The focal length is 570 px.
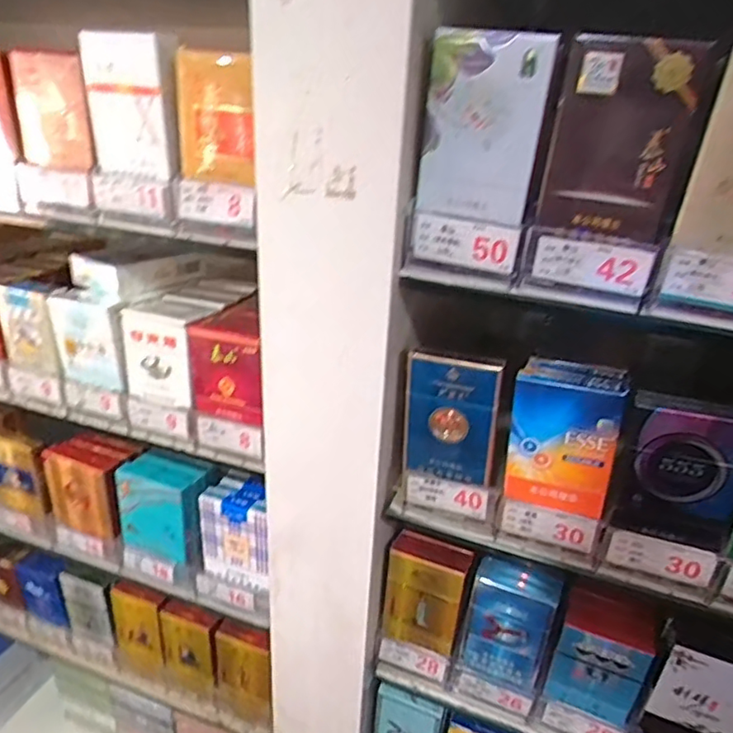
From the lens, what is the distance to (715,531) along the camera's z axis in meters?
0.30

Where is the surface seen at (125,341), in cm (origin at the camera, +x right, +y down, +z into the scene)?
(-17.5, -1.8, 42.0)

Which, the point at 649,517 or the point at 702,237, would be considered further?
the point at 649,517

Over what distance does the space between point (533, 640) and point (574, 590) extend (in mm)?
44

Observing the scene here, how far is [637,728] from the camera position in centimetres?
38.2

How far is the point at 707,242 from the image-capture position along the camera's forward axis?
0.26 m

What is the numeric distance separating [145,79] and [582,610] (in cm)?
43.3

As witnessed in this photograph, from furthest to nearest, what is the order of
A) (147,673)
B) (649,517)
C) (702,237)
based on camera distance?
1. (147,673)
2. (649,517)
3. (702,237)

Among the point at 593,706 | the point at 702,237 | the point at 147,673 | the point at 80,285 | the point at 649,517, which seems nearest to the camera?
the point at 702,237

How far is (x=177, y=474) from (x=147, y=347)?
131 mm

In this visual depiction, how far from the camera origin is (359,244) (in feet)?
1.00

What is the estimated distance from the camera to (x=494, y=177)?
0.28 m

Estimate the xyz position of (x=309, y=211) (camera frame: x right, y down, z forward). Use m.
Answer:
(-0.030, -0.082, 0.307)

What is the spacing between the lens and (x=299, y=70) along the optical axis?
11.14 inches

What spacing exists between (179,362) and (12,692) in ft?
2.45

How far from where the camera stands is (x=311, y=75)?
28.1 cm

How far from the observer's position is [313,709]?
0.49 metres

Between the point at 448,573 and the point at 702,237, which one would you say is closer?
the point at 702,237

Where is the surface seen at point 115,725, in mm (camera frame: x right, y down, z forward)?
(-363, 519, 824)

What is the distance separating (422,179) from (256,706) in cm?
51.0

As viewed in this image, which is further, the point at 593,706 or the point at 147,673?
the point at 147,673

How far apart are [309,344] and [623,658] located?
0.943ft

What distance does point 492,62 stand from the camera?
10.29 inches
